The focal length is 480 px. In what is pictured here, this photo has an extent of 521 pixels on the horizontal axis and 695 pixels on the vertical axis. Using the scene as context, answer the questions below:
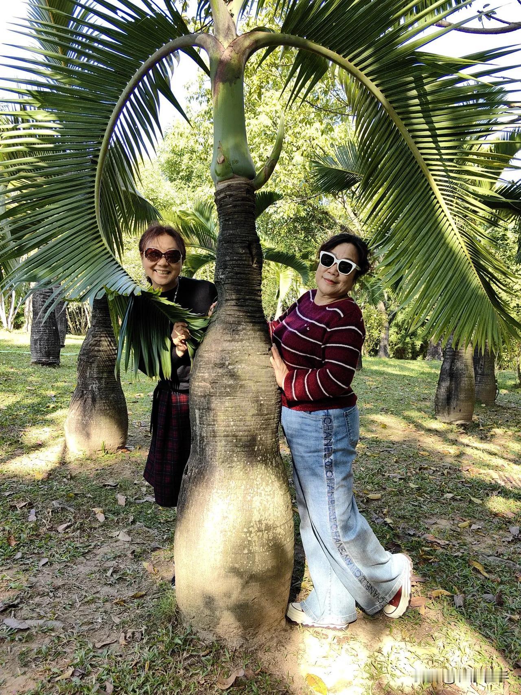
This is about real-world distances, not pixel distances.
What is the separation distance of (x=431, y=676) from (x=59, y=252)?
9.09 feet

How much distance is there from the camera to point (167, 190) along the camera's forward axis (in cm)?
2528

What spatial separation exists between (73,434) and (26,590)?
2536mm

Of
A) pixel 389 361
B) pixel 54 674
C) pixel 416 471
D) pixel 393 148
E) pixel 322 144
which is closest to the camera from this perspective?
pixel 54 674

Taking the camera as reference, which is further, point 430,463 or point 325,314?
point 430,463

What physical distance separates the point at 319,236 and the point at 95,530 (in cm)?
1417

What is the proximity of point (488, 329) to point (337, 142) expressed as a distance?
10214mm

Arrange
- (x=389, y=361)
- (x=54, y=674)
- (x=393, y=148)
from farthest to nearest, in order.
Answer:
(x=389, y=361) → (x=393, y=148) → (x=54, y=674)

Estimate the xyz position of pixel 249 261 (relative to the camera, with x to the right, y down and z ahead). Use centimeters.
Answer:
(-6, -45, 248)

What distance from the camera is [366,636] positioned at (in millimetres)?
2615

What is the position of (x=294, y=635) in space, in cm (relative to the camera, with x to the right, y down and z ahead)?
(18, 155, 256)

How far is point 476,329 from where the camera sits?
273 cm

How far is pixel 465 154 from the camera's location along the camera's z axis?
8.63 feet

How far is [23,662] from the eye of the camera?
7.82 ft

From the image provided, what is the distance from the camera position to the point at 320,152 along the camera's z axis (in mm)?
11703

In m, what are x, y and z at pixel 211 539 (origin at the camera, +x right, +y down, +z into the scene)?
(-0.24, 0.93, 2.32)

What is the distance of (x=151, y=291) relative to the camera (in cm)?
208

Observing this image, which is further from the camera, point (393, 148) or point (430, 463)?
point (430, 463)

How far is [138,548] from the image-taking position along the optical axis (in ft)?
11.8

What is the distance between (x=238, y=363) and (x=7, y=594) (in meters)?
2.14

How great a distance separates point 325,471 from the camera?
241 centimetres

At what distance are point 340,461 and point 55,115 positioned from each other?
231 centimetres

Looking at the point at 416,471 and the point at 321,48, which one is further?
the point at 416,471
